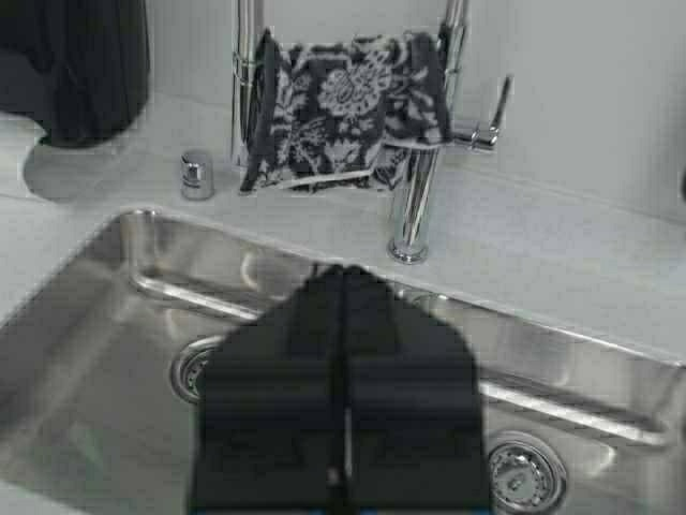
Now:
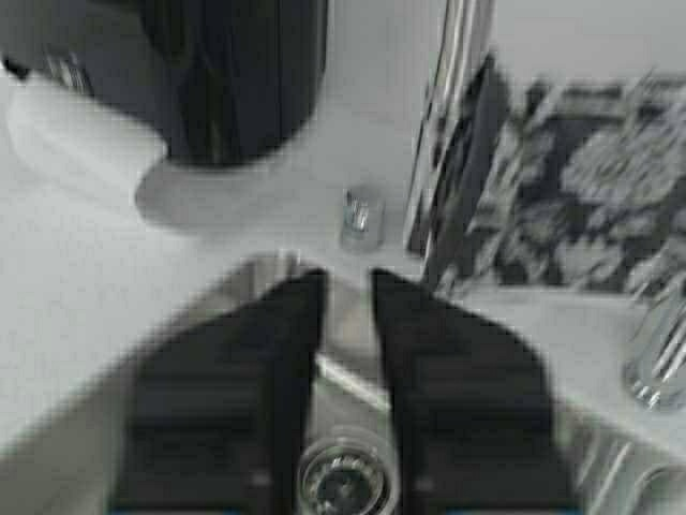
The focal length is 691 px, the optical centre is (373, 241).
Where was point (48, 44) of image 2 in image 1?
out of view
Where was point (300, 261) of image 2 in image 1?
[155, 213]
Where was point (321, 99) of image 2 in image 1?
[153, 93]
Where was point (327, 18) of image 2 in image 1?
[152, 34]
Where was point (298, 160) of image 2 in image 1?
[139, 142]
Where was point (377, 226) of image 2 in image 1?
[208, 181]
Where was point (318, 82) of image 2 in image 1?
[150, 80]
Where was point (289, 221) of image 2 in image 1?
[139, 188]
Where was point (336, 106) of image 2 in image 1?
[166, 96]
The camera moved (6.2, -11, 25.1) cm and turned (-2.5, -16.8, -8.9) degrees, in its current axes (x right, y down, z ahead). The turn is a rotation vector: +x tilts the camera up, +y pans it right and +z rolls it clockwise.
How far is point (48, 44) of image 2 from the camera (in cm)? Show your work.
In image 1: out of view, so can't triangulate
Depth by eye ≈ 54.0 cm
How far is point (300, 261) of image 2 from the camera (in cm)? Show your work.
In image 1: (155, 213)
Lens distortion: small
Without the rotation = (155, 213) rotated by (2.5, 16.8, 8.9) degrees = (372, 168)
Parallax in y = 168 − 261 = -93 px
Pixels from centre = 168 − 241 = -73 px
Depth = (focal length × move down − pixels from centre × move ahead) ÷ parallax = (691 × (-11) − (-73) × 25.1) ÷ (-93) = (-7601 − (-1832.3)) ÷ (-93) = -5768.7 ÷ (-93) = 62.0 cm
